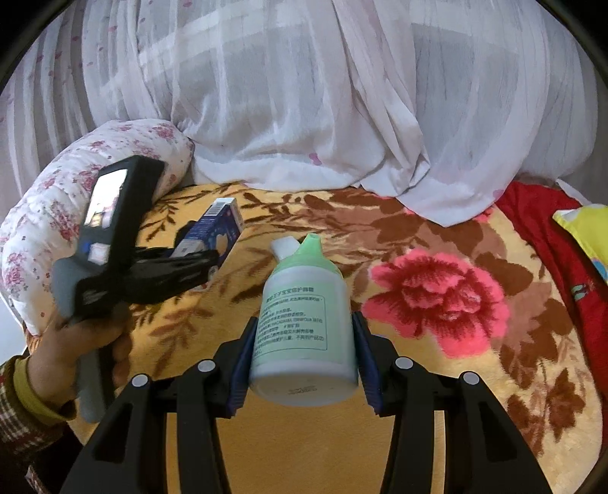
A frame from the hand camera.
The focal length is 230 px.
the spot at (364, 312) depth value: 26.0 centimeters
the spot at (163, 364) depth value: 20.7 centimeters
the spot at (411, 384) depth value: 6.3 centimeters
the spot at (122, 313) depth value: 12.1 centimeters
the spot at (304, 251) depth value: 13.0 centimeters
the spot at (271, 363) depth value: 8.0 centimeters
